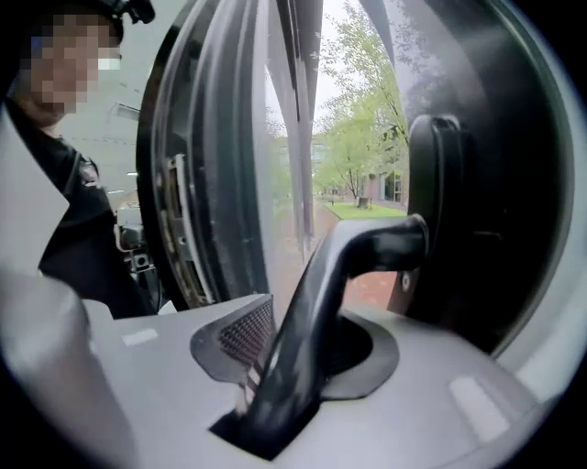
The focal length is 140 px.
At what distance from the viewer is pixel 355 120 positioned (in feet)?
10.51
